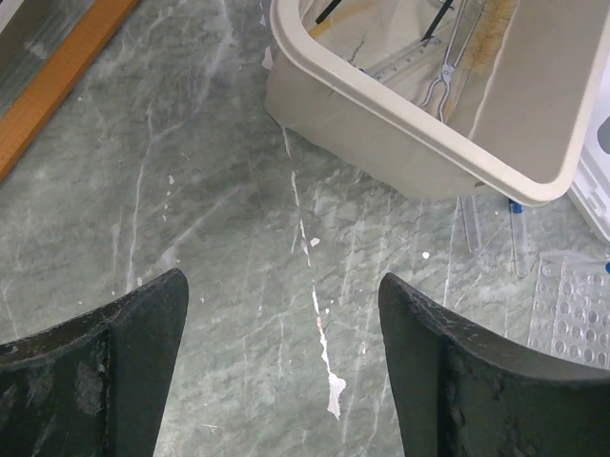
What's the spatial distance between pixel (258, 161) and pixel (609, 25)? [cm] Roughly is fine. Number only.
27

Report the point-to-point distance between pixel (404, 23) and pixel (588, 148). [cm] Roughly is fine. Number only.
25

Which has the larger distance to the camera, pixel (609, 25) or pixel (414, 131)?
pixel (609, 25)

